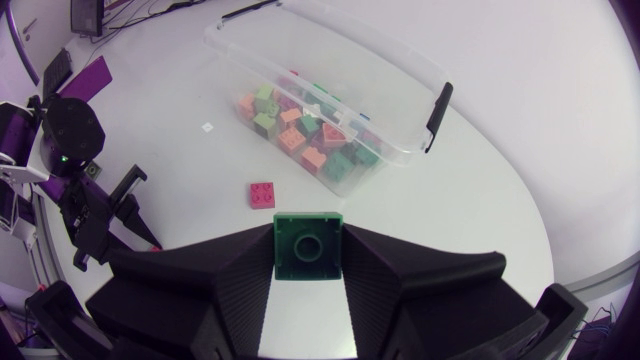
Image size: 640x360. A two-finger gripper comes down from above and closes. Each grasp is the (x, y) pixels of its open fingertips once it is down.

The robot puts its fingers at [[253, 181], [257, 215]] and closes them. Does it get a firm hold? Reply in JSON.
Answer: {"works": true}

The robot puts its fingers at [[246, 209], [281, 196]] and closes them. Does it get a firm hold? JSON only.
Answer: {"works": true}

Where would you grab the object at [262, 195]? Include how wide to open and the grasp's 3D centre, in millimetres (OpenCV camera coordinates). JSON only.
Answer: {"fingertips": [[238, 182], [290, 211]], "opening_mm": 87, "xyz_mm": [-66, 39, 312]}

